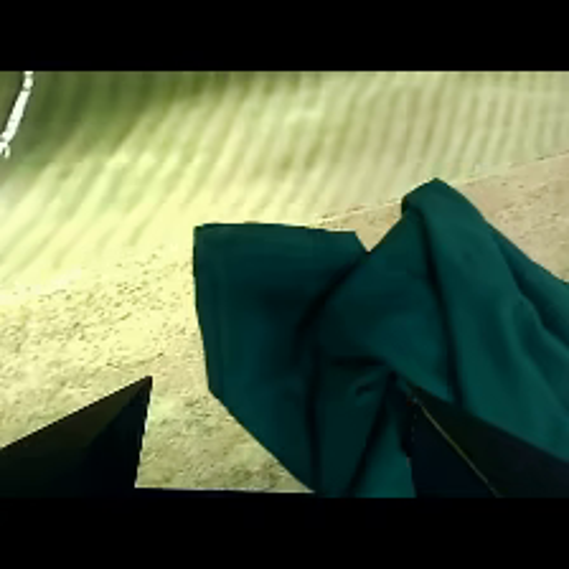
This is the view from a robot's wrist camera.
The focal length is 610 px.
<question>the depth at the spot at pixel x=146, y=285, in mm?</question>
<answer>roughly 318 mm</answer>
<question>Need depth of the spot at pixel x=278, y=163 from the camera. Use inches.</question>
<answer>roughly 13.0 in</answer>
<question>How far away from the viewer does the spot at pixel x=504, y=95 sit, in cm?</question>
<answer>roughly 37.7 cm</answer>
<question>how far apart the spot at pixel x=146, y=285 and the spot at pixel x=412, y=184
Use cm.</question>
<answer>roughly 17.0 cm</answer>
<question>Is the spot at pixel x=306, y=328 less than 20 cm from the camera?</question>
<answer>no</answer>
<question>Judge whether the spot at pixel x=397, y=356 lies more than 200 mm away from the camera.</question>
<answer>yes</answer>
